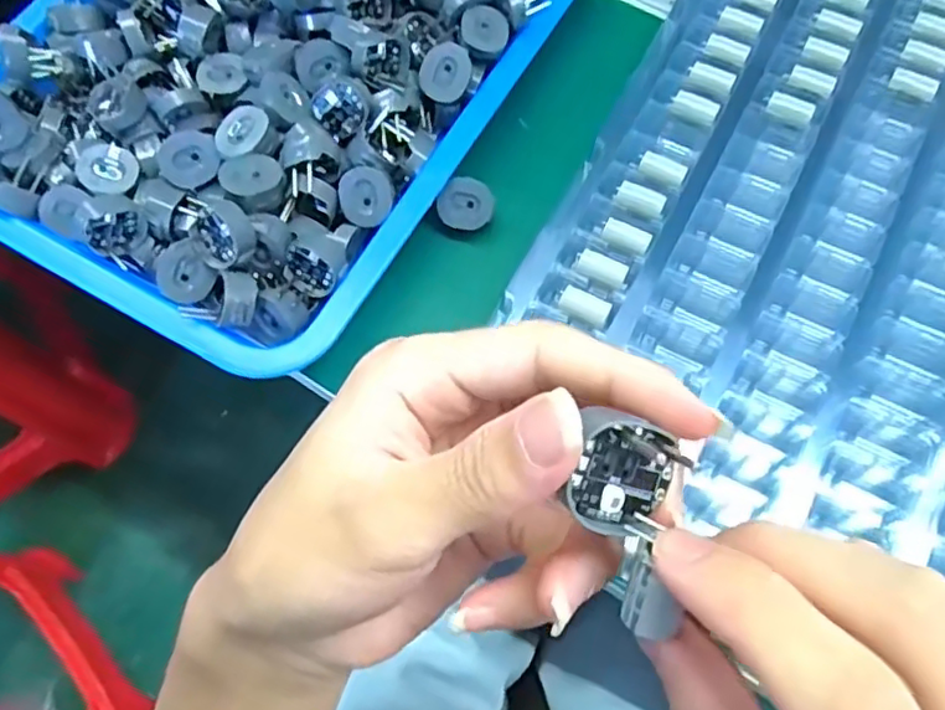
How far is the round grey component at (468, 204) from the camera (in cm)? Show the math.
Edges: (435, 205), (495, 205)
Physical size ≈ 3.1 cm
Size in the image = 495 − 435 = 60 px
Focal length ≈ 710 px
Depth = focal length × physical size / size in the image = 710 × 3.1 / 60 = 36.7 cm
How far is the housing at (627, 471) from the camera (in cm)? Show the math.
Edges: (641, 418), (605, 535)
Physical size ≈ 2.7 cm
Size in the image = √((641 − 605)² + (535 − 418)²) = 122 px
Depth = focal length × physical size / size in the image = 710 × 2.7 / 122 = 15.7 cm
